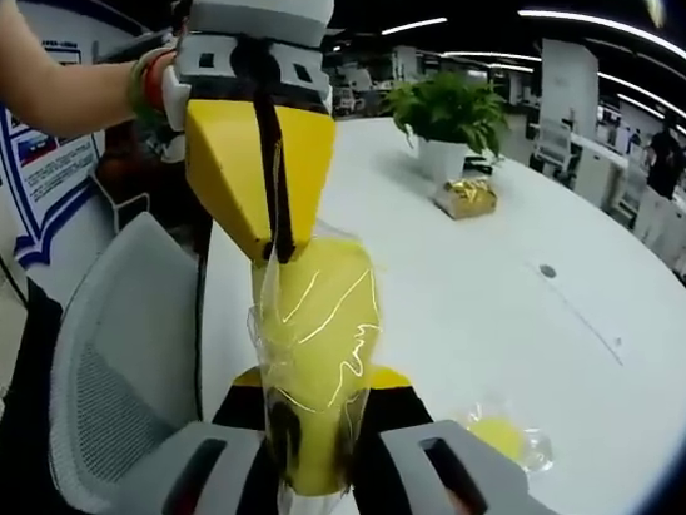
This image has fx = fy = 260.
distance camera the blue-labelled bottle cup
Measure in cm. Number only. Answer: blue-labelled bottle cup not visible
distance from camera to the potted plant? Measure in cm. Number only. Answer: 57.5
Let me know the depth of the gold-wrapped packet. Measure in cm. Number only. Answer: 53.4
